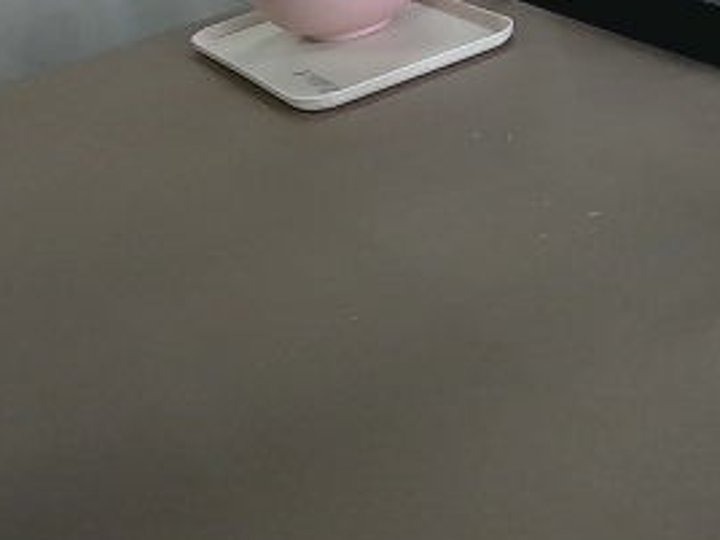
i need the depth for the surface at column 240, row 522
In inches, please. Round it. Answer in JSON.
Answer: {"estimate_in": 23}
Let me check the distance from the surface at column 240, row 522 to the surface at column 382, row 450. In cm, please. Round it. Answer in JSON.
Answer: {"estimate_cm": 7}
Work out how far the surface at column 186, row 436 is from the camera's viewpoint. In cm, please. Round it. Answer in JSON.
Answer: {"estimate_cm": 65}
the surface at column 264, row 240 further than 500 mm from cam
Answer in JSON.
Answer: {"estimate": true}
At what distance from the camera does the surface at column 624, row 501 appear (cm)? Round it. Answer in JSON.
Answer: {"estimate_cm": 53}
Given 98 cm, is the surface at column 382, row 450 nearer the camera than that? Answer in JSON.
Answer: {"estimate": true}
